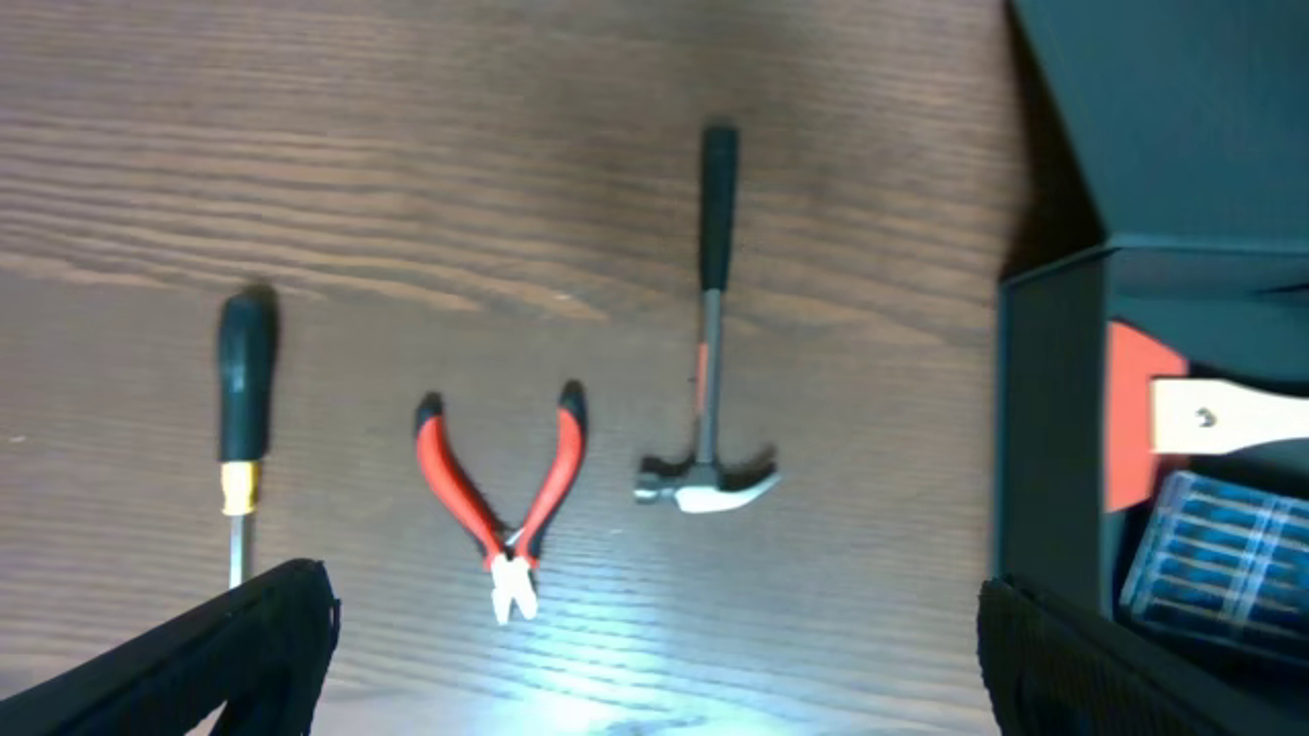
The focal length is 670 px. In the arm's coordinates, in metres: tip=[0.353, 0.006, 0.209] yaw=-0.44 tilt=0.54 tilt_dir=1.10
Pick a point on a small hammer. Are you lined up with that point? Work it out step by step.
Small hammer: pixel (688, 481)
Spot straight below the gripper: (645, 481)
Offset right in the picture ≈ 0.020 m
Offset up in the picture ≈ 0.000 m
Picture right, in the arm's axes = (cos(yaw), sin(yaw)) = (cos(-0.44), sin(-0.44)) = (0.905, -0.426)
Picture up, in the arm's axes = (-sin(yaw), cos(yaw)) = (0.426, 0.905)
Move = offset right · picture right + offset up · picture up = 0.020 · (0.905, -0.426) + 0.000 · (0.426, 0.905) = (0.018, -0.009) m
Goal = tip + move = (0.353, 0.006) + (0.018, -0.009) = (0.371, -0.003) m
Distance to move = √(0.018² + (-0.009)²) = 0.02012 m
Lined up (within 0.02 m)? 0.02012 ≥ 0.02, so no
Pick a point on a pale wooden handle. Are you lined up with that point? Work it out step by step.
Pale wooden handle: pixel (1215, 418)
Spot straight below the gripper: (645, 481)
Offset right in the picture ≈ 0.256 m
Offset up in the picture ≈ 0.031 m
Picture right, in the arm's axes = (cos(yaw), sin(yaw)) = (cos(-0.44), sin(-0.44)) = (0.905, -0.426)
Picture up, in the arm's axes = (-sin(yaw), cos(yaw)) = (0.426, 0.905)
Move = offset right · picture right + offset up · picture up = 0.256 · (0.905, -0.426) + 0.031 · (0.426, 0.905) = (0.245, -0.081) m
Goal = tip + move = (0.353, 0.006) + (0.245, -0.081) = (0.598, -0.075) m
Distance to move = √(0.245² + (-0.081)²) = 0.258 m
Lined up (within 0.02 m)? 0.258 ≥ 0.02, so no
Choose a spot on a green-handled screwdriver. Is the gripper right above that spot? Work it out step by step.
Green-handled screwdriver: pixel (248, 324)
Spot straight below the gripper: (645, 481)
Offset right in the picture ≈ -0.182 m
Offset up in the picture ≈ 0.069 m
Picture right, in the arm's axes = (cos(yaw), sin(yaw)) = (cos(-0.44), sin(-0.44)) = (0.905, -0.426)
Picture up, in the arm's axes = (-sin(yaw), cos(yaw)) = (0.426, 0.905)
Move = offset right · picture right + offset up · picture up = -0.182 · (0.905, -0.426) + 0.069 · (0.426, 0.905) = (-0.135, 0.140) m
Goal = tip + move = (0.353, 0.006) + (-0.135, 0.140) = (0.218, 0.146) m
Distance to move = √((-0.135)² + 0.140²) = 0.194 m
Lined up (within 0.02 m)? 0.194 ≥ 0.02, so no
